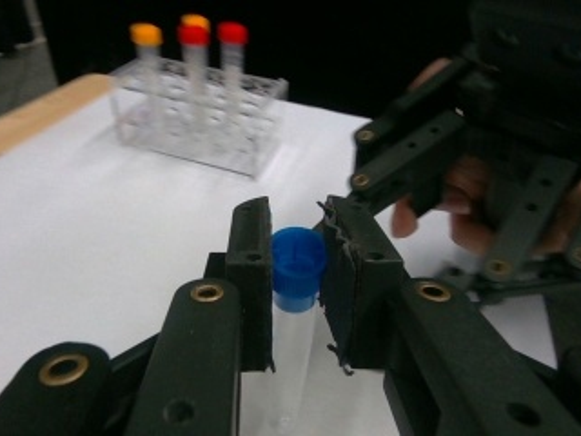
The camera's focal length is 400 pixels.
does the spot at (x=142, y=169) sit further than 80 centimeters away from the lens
No.

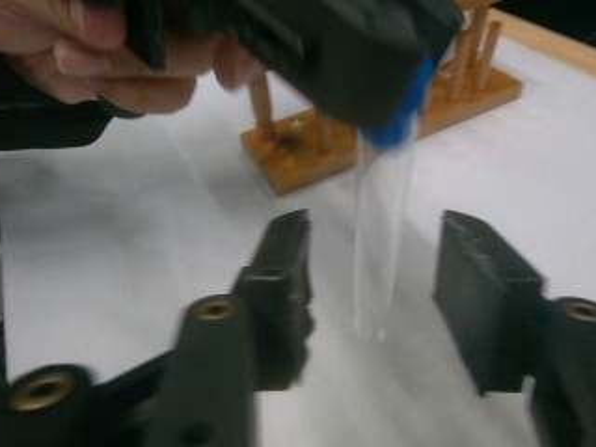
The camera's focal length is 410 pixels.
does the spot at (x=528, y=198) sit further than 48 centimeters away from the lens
No.

